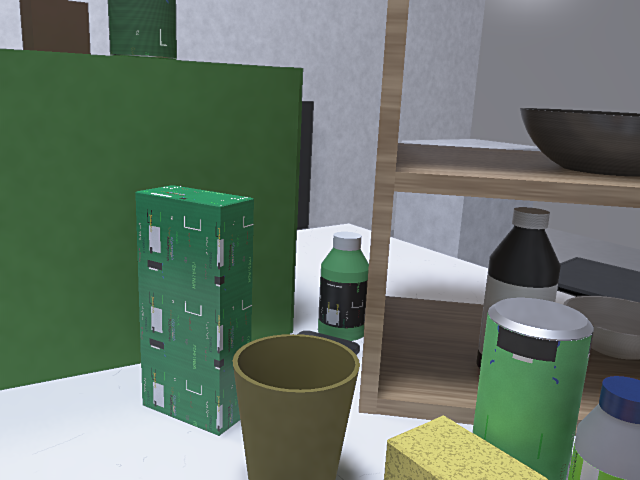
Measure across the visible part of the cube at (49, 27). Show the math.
Real size ≈ 6.3 cm
Edge pixels: (21, 27), (88, 27)
Size in the image = 88 - 21 = 67 px
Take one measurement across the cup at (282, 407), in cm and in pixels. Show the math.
Real size ≈ 6.7 cm
Edge pixels: (239, 407), (350, 407)
Size in the image = 350 - 239 = 111 px
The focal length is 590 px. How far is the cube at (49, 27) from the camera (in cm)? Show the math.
Depth = focal length · real size / size in the image = 590 · 6.3 / 67 = 55.5 cm
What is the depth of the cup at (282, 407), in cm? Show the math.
Depth = focal length · real size / size in the image = 590 · 6.7 / 111 = 35.6 cm
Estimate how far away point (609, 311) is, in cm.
63.9
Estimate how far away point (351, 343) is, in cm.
59.8
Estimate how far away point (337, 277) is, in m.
0.605
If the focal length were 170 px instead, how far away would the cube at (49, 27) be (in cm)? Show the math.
Depth = focal length · real size / size in the image = 170 · 6.3 / 67 = 16.0 cm
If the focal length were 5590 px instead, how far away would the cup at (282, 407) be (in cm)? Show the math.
Depth = focal length · real size / size in the image = 5590 · 6.7 / 111 = 337.4 cm
